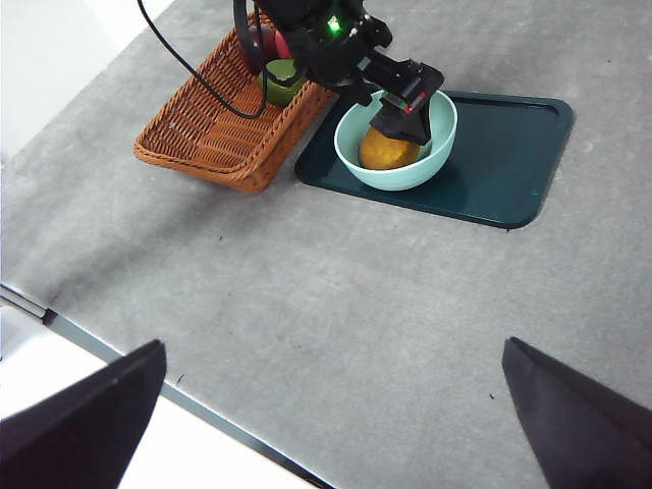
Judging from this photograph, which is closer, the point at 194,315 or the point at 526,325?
the point at 526,325

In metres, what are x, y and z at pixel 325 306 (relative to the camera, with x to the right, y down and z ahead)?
(-0.008, 0.059, 0.426)

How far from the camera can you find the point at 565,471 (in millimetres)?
96

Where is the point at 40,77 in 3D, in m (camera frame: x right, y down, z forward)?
(-0.872, -0.491, 1.367)

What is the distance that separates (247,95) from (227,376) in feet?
1.303

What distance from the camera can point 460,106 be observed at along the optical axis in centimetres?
51.4

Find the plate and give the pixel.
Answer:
[510,154]

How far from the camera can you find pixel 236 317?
0.448m

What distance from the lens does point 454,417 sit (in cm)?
34.1

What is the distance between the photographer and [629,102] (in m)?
0.454

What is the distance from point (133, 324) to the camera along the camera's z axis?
482mm

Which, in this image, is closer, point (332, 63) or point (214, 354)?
point (332, 63)

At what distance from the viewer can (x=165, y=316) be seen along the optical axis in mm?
475

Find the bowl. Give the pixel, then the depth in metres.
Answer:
(443,126), 0.453 metres

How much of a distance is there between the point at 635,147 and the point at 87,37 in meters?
1.555

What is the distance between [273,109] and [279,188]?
136 mm

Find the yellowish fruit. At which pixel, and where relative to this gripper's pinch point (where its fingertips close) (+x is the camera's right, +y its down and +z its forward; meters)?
[384,154], offset (0.048, -0.117, 0.326)

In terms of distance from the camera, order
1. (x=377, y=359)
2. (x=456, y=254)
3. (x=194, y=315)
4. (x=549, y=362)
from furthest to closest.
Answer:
(x=194, y=315)
(x=456, y=254)
(x=377, y=359)
(x=549, y=362)

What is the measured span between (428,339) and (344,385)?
0.258 ft

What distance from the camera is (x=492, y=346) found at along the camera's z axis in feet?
1.186
